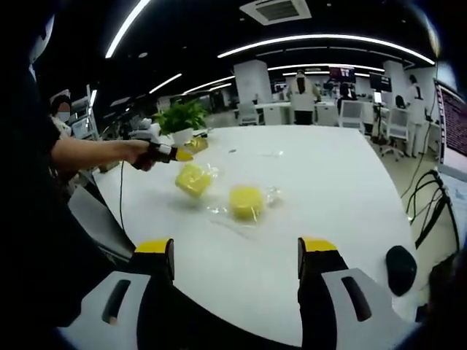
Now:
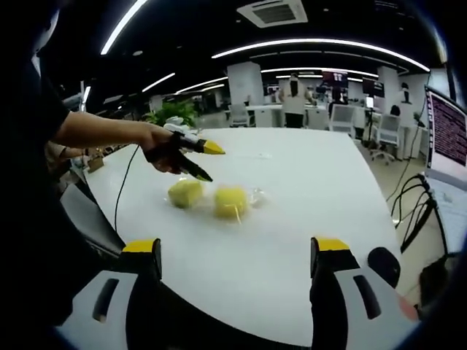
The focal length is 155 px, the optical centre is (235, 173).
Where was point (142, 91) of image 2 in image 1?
[149, 93]
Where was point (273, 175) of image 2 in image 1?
[286, 173]
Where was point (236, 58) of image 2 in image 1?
[242, 57]
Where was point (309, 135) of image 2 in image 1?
[319, 131]
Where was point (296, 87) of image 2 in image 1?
[303, 84]
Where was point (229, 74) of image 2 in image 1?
[236, 72]
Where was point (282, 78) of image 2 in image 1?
[289, 75]
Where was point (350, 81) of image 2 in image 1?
[357, 76]
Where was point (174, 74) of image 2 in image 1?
[180, 74]
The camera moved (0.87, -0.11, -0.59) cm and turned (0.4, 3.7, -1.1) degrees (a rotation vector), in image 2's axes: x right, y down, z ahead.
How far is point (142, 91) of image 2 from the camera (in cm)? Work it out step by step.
Match in image 1: (149, 93)
Lens distortion: too large to triangulate
Depth by eye ≈ 443.1 cm
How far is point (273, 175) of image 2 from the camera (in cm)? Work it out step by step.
Match in image 1: (286, 173)
Lens distortion: small
Corrected for the turn = (286, 173) rotated by (-0.4, -3.7, 1.1) degrees = (275, 175)
Parallax in x = 275 - 273 = 2 px, too small to triangulate
Depth by eye ≈ 51.6 cm
